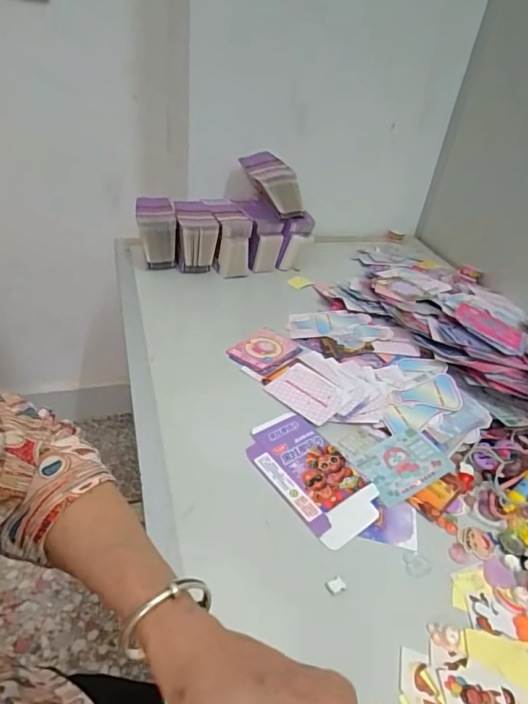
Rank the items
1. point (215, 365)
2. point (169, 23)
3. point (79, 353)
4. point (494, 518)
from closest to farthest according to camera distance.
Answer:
point (494, 518), point (215, 365), point (169, 23), point (79, 353)

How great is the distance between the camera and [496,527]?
44.2cm

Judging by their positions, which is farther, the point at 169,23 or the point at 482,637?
the point at 169,23

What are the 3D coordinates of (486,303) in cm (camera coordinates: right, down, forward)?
(34.8, -7.6, 73.1)

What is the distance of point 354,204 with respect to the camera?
4.262 ft

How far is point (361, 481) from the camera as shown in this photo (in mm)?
466

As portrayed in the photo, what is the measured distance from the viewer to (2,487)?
0.279 meters

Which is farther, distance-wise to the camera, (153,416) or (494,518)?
(153,416)

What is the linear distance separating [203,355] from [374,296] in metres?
0.286

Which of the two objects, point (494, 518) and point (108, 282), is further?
point (108, 282)

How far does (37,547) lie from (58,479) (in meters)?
0.045

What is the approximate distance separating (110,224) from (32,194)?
199mm

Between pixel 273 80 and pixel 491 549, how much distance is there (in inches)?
28.47

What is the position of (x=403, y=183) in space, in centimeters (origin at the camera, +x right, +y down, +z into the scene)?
(35.7, -43.3, 120.3)

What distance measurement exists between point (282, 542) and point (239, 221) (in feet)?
1.755

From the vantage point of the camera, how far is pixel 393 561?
40.7 cm

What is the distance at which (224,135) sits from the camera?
1.015 metres

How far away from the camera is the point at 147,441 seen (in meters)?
0.482

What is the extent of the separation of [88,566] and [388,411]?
14.50 inches

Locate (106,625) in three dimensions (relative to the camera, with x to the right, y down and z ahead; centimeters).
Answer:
(-31.0, 53.9, 92.2)

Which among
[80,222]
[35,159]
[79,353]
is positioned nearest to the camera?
[35,159]

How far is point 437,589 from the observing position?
0.391 meters

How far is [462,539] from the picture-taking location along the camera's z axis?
430 millimetres
